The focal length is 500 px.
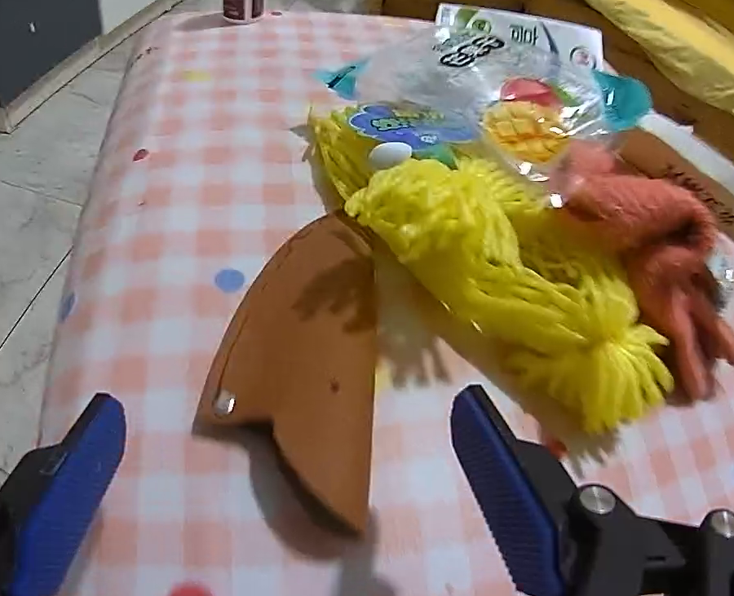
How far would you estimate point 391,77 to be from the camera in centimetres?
22.6

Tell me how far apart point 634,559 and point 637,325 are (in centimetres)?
13.9

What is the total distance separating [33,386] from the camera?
1.812 ft

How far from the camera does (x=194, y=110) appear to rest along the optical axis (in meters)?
0.26

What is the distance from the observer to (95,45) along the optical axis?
99.6 cm

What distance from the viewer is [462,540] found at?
146 mm

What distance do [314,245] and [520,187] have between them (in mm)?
84

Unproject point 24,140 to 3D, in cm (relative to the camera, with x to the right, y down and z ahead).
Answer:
(-69.4, -32.3, 81.9)

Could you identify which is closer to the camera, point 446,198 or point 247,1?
point 446,198

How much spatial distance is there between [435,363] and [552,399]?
49 millimetres

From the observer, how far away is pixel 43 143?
0.82 meters

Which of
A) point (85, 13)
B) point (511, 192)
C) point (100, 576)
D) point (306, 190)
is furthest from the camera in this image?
point (85, 13)

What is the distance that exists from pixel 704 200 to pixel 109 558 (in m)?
0.24

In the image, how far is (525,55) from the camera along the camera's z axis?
229 millimetres

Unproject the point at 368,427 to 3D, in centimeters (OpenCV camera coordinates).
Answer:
(0.1, 4.1, 15.5)

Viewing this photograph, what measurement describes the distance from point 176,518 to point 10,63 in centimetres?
103.7

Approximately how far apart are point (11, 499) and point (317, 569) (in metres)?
0.10

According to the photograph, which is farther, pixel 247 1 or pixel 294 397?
pixel 247 1

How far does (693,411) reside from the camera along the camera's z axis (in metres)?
0.19

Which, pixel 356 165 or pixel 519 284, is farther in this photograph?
pixel 356 165

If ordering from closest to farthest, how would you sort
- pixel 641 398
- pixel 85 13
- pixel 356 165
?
pixel 641 398, pixel 356 165, pixel 85 13

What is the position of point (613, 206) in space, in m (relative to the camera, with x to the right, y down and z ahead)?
(0.088, -0.030, 0.159)

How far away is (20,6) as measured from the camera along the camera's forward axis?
69.4 centimetres
